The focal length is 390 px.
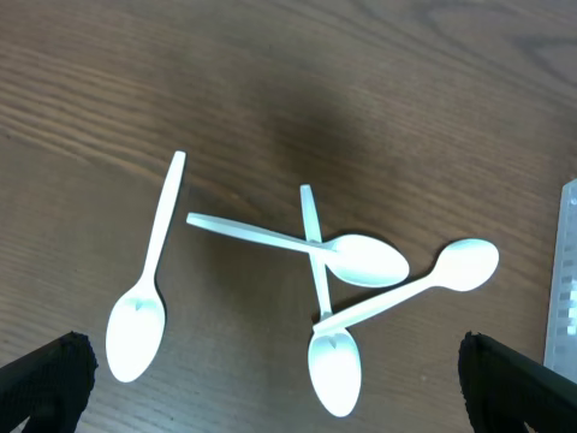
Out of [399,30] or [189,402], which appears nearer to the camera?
[189,402]

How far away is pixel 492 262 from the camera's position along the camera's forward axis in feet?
1.041

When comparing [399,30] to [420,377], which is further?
[399,30]

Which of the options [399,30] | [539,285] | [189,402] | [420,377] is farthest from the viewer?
[399,30]

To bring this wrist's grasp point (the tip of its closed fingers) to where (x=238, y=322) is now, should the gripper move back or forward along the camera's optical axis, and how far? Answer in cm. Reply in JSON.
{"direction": "forward", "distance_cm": 18.3}

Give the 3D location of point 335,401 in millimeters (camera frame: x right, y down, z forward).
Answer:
(32, 127, 268)

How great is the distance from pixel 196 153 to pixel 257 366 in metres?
0.168

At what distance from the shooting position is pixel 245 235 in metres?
0.295

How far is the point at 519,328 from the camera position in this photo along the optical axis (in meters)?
0.309

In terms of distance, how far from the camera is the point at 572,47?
15.89 inches

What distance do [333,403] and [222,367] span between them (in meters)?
0.080

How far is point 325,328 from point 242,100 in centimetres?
19.6

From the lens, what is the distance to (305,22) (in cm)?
36.3

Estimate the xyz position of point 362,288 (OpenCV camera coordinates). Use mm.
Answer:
(56, 54, 298)

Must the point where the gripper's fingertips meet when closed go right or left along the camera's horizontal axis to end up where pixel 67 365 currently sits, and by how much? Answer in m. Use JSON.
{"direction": "left", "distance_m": 0.043}

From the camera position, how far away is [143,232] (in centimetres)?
28.5

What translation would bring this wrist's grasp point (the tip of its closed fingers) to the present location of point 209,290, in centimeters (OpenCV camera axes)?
(-5.2, 2.0, 18.6)

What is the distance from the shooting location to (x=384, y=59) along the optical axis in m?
0.364

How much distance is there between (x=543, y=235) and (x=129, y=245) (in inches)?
13.27

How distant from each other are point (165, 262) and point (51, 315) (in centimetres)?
8.4

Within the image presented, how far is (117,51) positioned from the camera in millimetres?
325

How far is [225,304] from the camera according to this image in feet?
0.919

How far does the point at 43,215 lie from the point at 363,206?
244 millimetres

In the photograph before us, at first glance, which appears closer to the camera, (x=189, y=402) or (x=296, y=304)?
(x=189, y=402)

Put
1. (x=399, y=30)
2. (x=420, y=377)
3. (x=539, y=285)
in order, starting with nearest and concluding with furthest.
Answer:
(x=420, y=377), (x=539, y=285), (x=399, y=30)

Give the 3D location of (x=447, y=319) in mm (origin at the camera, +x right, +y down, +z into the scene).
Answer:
(121, 79, 302)

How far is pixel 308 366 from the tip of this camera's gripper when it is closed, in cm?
19.7
